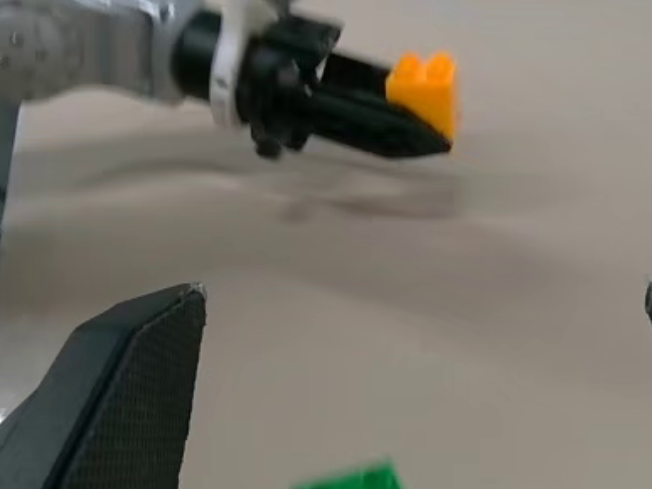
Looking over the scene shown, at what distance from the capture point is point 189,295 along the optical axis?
0.309ft

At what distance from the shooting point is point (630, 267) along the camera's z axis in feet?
1.05

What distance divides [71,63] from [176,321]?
0.30m

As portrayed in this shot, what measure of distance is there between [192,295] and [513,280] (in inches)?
9.48

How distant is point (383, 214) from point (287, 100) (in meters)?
0.08

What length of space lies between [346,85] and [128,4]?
121mm

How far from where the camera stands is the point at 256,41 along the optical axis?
338mm

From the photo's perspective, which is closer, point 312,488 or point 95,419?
point 95,419

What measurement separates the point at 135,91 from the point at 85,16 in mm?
46

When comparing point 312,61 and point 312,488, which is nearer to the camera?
point 312,488

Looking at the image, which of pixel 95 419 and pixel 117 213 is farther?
pixel 117 213

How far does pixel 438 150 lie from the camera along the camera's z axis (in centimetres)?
34.3

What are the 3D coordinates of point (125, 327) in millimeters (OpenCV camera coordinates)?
(-23, 10, 78)

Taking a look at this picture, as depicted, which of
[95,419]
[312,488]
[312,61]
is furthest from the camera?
[312,61]

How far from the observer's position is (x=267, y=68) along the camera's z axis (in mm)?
330

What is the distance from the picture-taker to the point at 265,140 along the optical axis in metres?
0.36

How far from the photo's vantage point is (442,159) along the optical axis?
0.40 m

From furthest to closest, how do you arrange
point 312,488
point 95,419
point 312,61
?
point 312,61 → point 312,488 → point 95,419

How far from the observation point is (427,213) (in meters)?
0.36

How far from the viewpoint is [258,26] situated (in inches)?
13.41

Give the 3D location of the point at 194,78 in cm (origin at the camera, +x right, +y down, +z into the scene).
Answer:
(-6.8, -8.6, 34.8)

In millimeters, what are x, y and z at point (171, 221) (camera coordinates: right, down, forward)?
(-80, -12, 350)

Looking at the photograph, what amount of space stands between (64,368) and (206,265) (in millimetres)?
251
